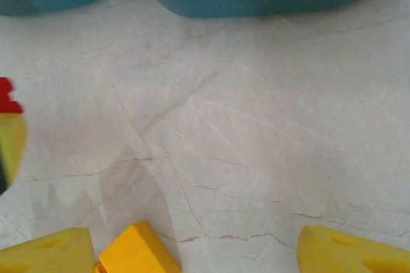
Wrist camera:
Is the gripper more to the left than the yellow lego near x=138, y=260 is?
A: Yes
B: No

B

The yellow lego near x=138, y=260: how far in front of the fingers, along the direction the hand points?
A: 5.1 cm
B: 8.2 cm

A

